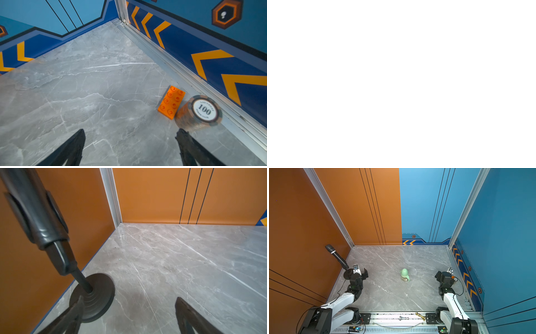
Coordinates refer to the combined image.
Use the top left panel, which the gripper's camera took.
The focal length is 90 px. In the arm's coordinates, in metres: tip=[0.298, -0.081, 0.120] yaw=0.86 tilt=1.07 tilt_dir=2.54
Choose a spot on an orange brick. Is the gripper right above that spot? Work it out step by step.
Orange brick: at (171, 102)
Going straight down, the gripper lands at: (140, 141)
Error right in the image ≈ 0.069 m
Error up in the image ≈ 0.066 m
Image right, in the arm's axes = (cos(yaw), sin(yaw)) = (cos(0.86), sin(0.86)) = (0.652, 0.758)
Image up, in the arm's axes = (-sin(yaw), cos(yaw)) = (-0.758, 0.652)
Move = error right × image right + error up × image up = 0.069 × (0.652, 0.758) + 0.066 × (-0.758, 0.652) = (-0.005, 0.095) m
Target = tip + move = (0.298, -0.081) + (-0.005, 0.095) = (0.293, 0.014) m
Distance to move = √((-0.005)² + 0.095²) = 0.095 m
Lined up (within 0.02 m)? 0.095 ≥ 0.02, so no
